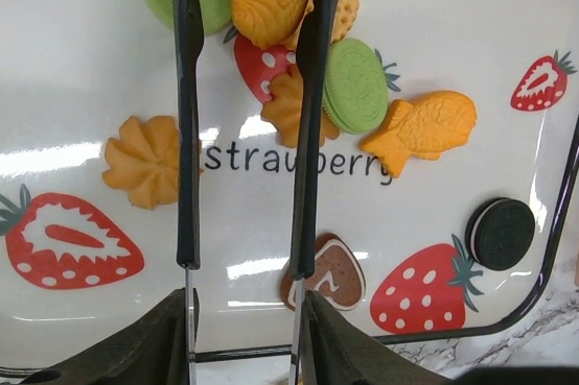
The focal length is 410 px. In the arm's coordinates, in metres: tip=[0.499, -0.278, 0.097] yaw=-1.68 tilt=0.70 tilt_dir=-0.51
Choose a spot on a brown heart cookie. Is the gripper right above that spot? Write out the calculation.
Brown heart cookie: at (338, 279)
Going straight down, the gripper lands at: (210, 254)
Offset right in the image ≈ 0.069 m
Offset up in the image ≈ -0.018 m
Image right, in the arm's axes = (cos(yaw), sin(yaw)) = (cos(-1.68), sin(-1.68)) = (-0.109, -0.994)
Image up, in the arm's axes = (-sin(yaw), cos(yaw)) = (0.994, -0.109)
Move = offset right × image right + offset up × image up = 0.069 × (-0.109, -0.994) + (-0.018) × (0.994, -0.109) = (-0.025, -0.067) m
Target = tip + move = (0.499, -0.278) + (-0.025, -0.067) = (0.474, -0.345) m
Length of the move = √((-0.025)² + (-0.067)²) = 0.072 m
Lined up (within 0.02 m)? 0.072 ≥ 0.02, so no
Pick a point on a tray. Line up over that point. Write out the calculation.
Tray: at (38, 77)
Going straight down, the gripper lands at: (210, 254)
Offset right in the image ≈ -0.071 m
Offset up in the image ≈ 0.082 m
Image right, in the arm's axes = (cos(yaw), sin(yaw)) = (cos(-1.68), sin(-1.68)) = (-0.109, -0.994)
Image up, in the arm's axes = (-sin(yaw), cos(yaw)) = (0.994, -0.109)
Move = offset right × image right + offset up × image up = -0.071 × (-0.109, -0.994) + 0.082 × (0.994, -0.109) = (0.089, 0.062) m
Target = tip + move = (0.499, -0.278) + (0.089, 0.062) = (0.588, -0.216) m
Length of the move = √(0.089² + 0.062²) = 0.108 m
Lined up to begin with (within 0.02 m)? 0.108 ≥ 0.02, so no
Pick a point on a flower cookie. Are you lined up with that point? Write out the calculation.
Flower cookie: at (142, 159)
Going straight down, the gripper lands at: (210, 254)
Offset right in the image ≈ -0.031 m
Offset up in the image ≈ 0.048 m
Image right, in the arm's axes = (cos(yaw), sin(yaw)) = (cos(-1.68), sin(-1.68)) = (-0.109, -0.994)
Image up, in the arm's axes = (-sin(yaw), cos(yaw)) = (0.994, -0.109)
Move = offset right × image right + offset up × image up = -0.031 × (-0.109, -0.994) + 0.048 × (0.994, -0.109) = (0.051, 0.026) m
Target = tip + move = (0.499, -0.278) + (0.051, 0.026) = (0.550, -0.252) m
Length of the move = √(0.051² + 0.026²) = 0.057 m
Lined up (within 0.02 m)? 0.057 ≥ 0.02, so no
